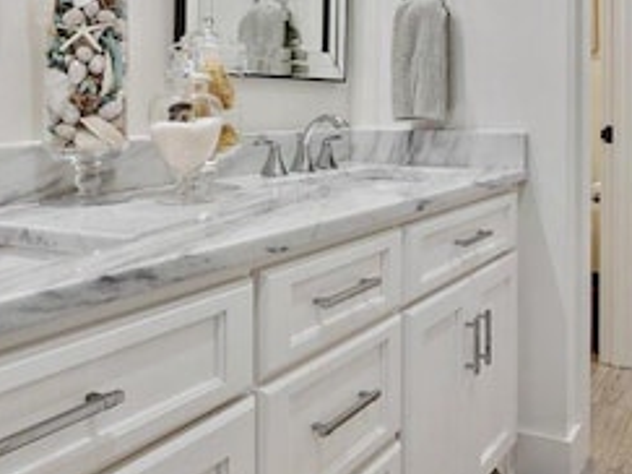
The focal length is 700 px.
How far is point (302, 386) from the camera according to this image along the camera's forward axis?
117 cm

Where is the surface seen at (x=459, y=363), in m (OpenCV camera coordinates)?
(0.33, 0.28, 1.62)

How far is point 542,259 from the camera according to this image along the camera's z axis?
192 cm

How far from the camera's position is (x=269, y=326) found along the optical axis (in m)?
1.10

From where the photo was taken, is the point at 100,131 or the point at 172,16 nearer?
the point at 100,131

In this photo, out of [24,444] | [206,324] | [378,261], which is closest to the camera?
[24,444]

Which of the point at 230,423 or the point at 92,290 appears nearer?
the point at 92,290

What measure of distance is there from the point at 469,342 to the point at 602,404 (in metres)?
1.10

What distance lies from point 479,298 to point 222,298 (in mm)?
842

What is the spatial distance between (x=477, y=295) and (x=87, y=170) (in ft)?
2.81

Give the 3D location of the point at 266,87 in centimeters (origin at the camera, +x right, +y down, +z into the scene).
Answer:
(-12, -41, 196)

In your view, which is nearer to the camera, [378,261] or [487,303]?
[378,261]

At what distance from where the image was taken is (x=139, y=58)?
163 cm

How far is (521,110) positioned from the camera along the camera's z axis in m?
1.88

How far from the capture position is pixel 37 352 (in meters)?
0.83

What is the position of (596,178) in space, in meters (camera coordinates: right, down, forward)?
(1.28, -0.26, 3.03)

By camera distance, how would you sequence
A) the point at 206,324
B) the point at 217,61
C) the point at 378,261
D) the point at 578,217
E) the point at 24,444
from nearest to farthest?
the point at 24,444 → the point at 206,324 → the point at 378,261 → the point at 217,61 → the point at 578,217

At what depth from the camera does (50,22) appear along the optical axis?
1406 mm

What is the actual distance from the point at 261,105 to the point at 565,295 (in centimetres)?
98

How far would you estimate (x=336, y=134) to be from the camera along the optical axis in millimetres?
2057

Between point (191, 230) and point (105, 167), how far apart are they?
0.50 m

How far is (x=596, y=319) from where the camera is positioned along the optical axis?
9.86 feet

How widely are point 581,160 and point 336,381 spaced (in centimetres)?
104
